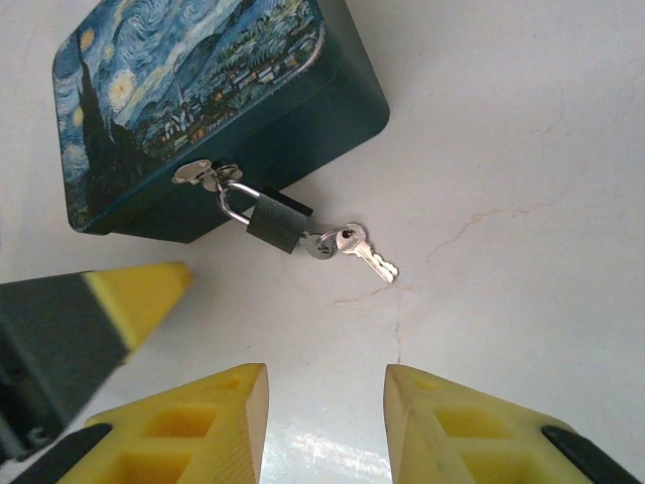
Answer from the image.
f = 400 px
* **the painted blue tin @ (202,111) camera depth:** 17.2 cm
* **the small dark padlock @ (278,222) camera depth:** 20.5 cm
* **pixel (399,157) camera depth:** 20.2 cm
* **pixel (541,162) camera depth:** 16.8 cm
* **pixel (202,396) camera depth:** 7.4 cm
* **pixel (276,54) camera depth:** 15.3 cm
